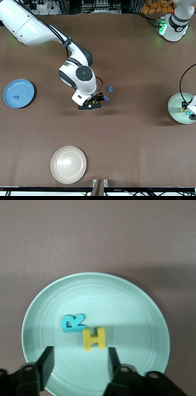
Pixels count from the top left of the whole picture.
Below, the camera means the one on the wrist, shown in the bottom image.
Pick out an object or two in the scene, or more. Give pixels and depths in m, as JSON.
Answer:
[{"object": "mint green plate", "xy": [138, 301], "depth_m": 0.206}]

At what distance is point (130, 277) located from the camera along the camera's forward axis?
8.54 inches

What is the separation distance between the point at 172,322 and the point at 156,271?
0.075m

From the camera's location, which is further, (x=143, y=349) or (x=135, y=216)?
(x=143, y=349)

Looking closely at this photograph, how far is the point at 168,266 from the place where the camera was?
8.27 inches

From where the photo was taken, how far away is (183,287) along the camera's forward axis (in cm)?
21.3

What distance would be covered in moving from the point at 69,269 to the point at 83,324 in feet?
0.266

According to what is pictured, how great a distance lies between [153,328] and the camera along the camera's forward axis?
0.693ft

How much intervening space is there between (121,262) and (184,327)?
4.90 inches

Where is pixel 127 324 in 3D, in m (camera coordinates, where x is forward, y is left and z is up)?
(0.224, -0.041, -0.038)

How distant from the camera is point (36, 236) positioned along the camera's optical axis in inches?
8.61

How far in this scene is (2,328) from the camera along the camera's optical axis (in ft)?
0.820

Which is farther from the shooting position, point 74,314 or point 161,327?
point 74,314

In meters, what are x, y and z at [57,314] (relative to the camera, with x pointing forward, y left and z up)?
(0.230, 0.060, -0.024)

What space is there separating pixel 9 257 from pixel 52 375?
191mm

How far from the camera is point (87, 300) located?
0.223m

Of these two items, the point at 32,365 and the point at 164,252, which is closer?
the point at 32,365

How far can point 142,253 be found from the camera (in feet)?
0.690
